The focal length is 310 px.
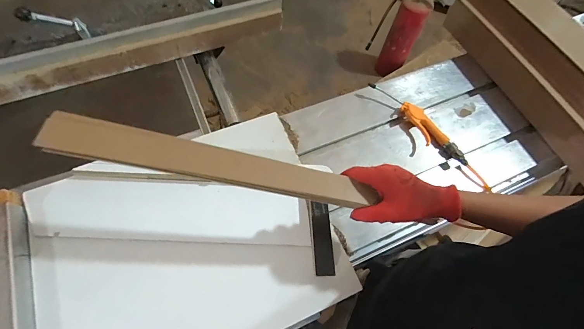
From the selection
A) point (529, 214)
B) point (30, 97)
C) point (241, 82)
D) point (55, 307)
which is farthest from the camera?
point (241, 82)

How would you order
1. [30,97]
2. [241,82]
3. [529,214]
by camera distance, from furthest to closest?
1. [241,82]
2. [30,97]
3. [529,214]

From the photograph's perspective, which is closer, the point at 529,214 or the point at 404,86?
the point at 529,214

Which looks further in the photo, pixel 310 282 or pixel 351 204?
pixel 310 282

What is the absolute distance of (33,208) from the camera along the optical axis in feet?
1.913

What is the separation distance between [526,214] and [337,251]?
0.309 meters

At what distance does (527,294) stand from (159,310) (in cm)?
56.1

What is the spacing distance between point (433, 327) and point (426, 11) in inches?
54.67

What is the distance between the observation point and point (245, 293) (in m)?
0.559

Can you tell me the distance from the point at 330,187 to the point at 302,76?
4.836ft

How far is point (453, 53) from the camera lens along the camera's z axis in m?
1.660

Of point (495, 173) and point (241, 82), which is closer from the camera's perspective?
point (495, 173)

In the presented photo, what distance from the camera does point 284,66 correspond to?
1.789 m

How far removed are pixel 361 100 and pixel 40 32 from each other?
0.819m

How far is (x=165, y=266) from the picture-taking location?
564mm

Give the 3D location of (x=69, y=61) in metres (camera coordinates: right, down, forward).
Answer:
(-0.512, -0.236, 0.704)

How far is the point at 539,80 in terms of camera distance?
0.704m

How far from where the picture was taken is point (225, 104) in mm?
783

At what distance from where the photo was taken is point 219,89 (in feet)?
2.635

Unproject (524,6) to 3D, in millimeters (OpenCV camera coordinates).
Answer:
(548, -374, 722)

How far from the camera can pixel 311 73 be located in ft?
5.911

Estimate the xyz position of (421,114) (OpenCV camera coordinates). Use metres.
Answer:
(0.311, -0.121, 0.735)

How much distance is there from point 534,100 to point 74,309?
103.6cm
